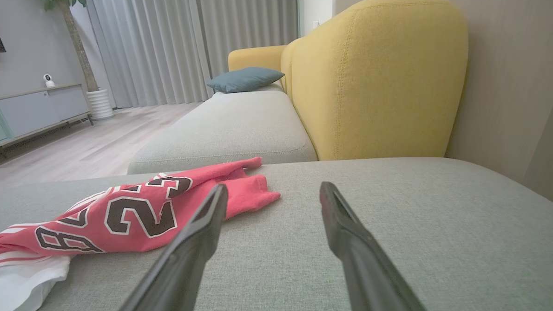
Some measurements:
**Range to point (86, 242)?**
Approx. 21.9 cm

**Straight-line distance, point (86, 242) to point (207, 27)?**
Approx. 381.9 cm

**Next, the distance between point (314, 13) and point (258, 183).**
Approx. 240.7 cm

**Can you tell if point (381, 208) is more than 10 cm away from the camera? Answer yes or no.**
Yes

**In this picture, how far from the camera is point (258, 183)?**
Approx. 32.5 cm

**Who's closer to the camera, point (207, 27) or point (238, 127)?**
Point (238, 127)

